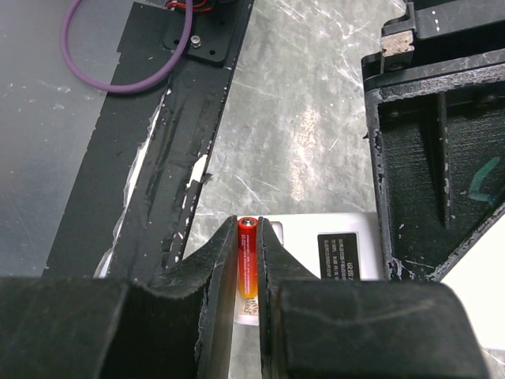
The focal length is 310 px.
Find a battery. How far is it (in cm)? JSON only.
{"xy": [248, 224], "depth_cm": 14.4}
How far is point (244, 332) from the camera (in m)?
0.299
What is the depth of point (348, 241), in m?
0.134
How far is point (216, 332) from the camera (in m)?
0.081
